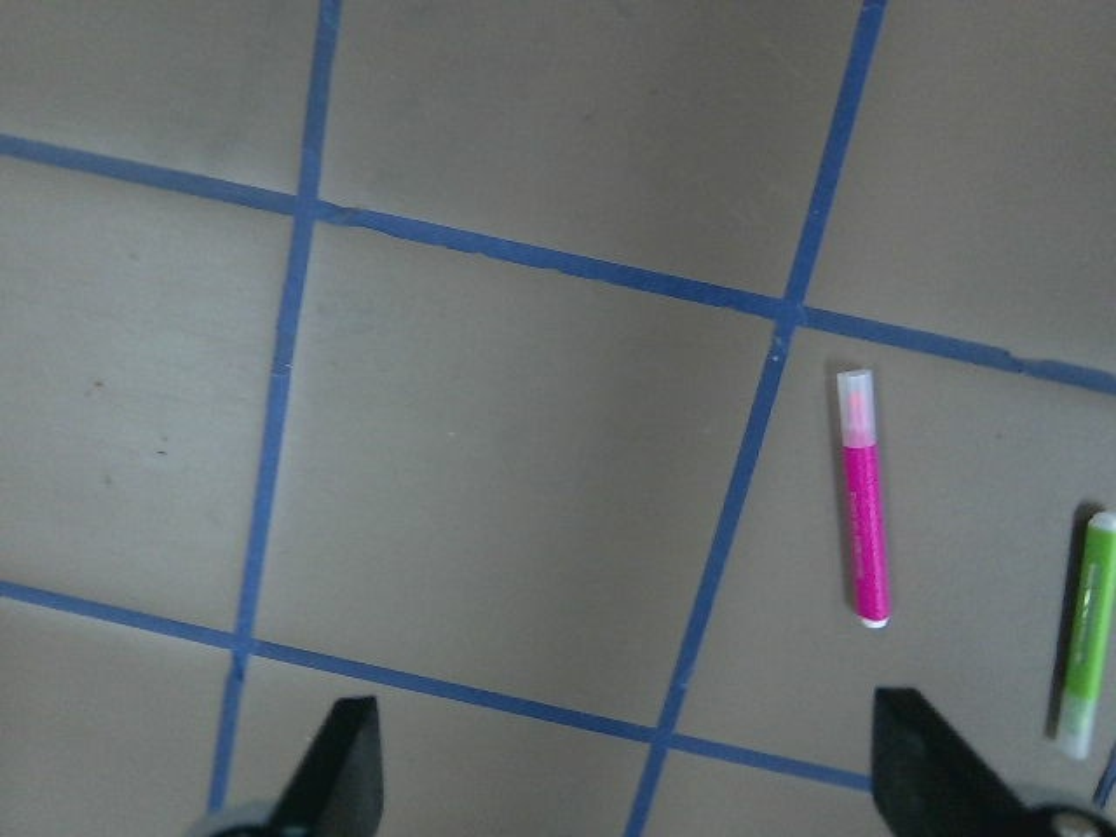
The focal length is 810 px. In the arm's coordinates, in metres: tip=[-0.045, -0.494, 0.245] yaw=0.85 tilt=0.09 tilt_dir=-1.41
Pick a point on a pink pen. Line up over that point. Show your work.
Pink pen: at (855, 384)
Spot straight below the gripper: (613, 445)
Gap right in the picture: about 0.115 m
Gap up in the picture: about 0.029 m
Picture right, in the arm's axes = (cos(yaw), sin(yaw)) = (cos(0.85), sin(0.85)) = (0.660, 0.751)
Picture up, in the arm's axes = (-sin(yaw), cos(yaw)) = (-0.751, 0.660)
Move = gap right * picture right + gap up * picture up = 0.115 * (0.660, 0.751) + 0.029 * (-0.751, 0.660) = (0.054, 0.106) m
Target = tip + move = (-0.045, -0.494) + (0.054, 0.106) = (0.009, -0.388) m
Length of the move = sqrt(0.054^2 + 0.106^2) = 0.119 m
Lined up to begin with (within 0.02 m)? 0.119 >= 0.02, so no
